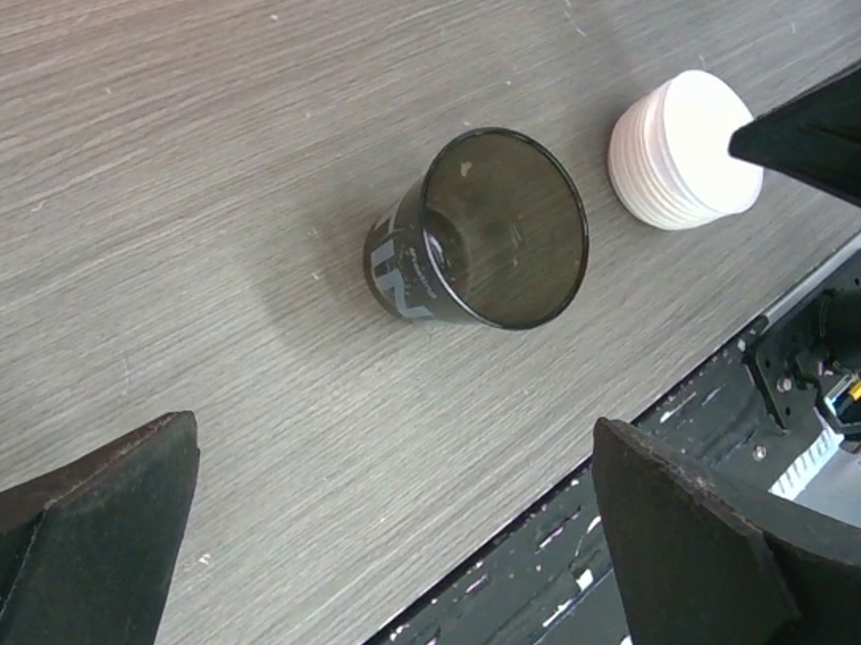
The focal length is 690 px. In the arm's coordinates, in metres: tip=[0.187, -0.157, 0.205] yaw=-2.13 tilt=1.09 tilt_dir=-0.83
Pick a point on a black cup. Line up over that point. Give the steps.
Black cup: pixel (476, 249)
Spot straight below the gripper: (209, 438)
Offset right in the image ≈ 0.133 m
Offset up in the image ≈ 0.103 m
Image right, in the arm's axes = (cos(yaw), sin(yaw)) = (cos(-2.13), sin(-2.13)) = (-0.531, -0.848)
Image up, in the arm's axes = (-sin(yaw), cos(yaw)) = (0.848, -0.531)
Move = offset right * image right + offset up * image up = 0.133 * (-0.531, -0.848) + 0.103 * (0.848, -0.531) = (0.017, -0.167) m
Goal = tip + move = (0.187, -0.157) + (0.017, -0.167) = (0.204, -0.324) m
Distance to move = sqrt(0.017^2 + (-0.167)^2) = 0.168 m
Lined up already (within 0.02 m)? 0.168 >= 0.02, so no
